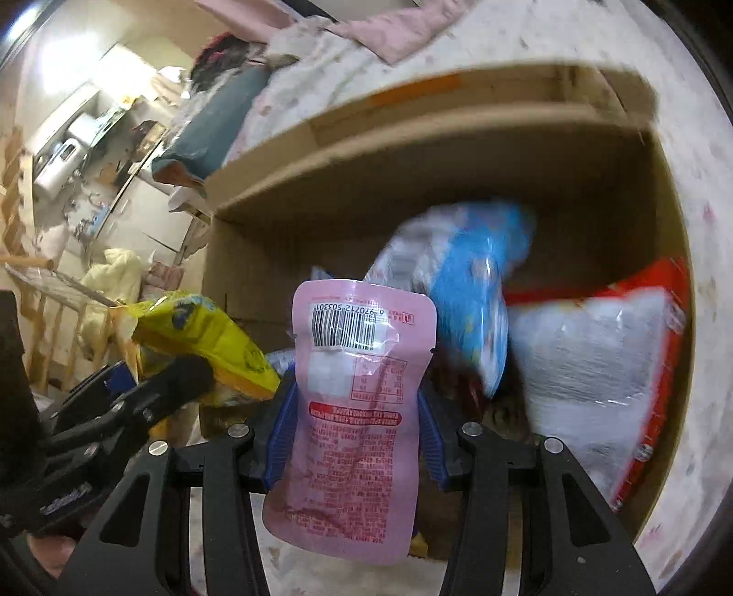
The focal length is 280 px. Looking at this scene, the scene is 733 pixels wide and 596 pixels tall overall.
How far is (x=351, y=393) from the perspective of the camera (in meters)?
0.101

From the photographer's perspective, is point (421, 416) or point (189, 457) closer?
point (189, 457)

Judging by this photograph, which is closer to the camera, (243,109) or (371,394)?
(371,394)

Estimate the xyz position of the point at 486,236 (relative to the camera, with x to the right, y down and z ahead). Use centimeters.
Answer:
(5.5, -2.9, 10.7)

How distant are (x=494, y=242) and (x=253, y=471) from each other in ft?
0.386

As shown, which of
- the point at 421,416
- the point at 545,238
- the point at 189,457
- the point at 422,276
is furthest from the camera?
the point at 545,238

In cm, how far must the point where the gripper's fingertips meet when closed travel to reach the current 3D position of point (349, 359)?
3.2

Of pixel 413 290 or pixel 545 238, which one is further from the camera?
pixel 545 238

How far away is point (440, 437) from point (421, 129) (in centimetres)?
11.6

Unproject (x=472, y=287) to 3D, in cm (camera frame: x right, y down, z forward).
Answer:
(4.5, -0.7, 10.3)

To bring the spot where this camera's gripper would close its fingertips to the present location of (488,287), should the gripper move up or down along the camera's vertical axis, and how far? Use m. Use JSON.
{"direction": "up", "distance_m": 0.043}

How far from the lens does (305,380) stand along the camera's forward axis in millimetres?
107

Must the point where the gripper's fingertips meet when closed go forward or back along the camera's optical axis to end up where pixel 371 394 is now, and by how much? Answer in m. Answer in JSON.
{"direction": "back", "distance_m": 0.028}

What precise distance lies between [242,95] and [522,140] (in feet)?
2.108

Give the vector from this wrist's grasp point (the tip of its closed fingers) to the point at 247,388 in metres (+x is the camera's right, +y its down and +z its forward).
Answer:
(-0.055, 0.005, 0.002)

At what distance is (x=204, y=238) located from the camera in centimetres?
202.1

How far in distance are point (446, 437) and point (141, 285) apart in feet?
7.687

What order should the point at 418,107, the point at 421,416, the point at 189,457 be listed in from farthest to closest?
the point at 418,107 → the point at 421,416 → the point at 189,457

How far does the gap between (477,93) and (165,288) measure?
232.6cm

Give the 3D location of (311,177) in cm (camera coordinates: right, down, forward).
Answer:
(-2.3, -6.8, 13.8)

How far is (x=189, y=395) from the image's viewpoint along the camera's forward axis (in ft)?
0.342

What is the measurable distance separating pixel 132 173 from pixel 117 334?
279.7 centimetres

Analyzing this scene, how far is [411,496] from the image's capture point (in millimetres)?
97

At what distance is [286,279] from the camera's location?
0.259 metres

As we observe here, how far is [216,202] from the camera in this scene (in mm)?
196

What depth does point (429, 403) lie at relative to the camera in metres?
0.093

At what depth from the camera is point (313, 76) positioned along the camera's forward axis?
0.422 metres
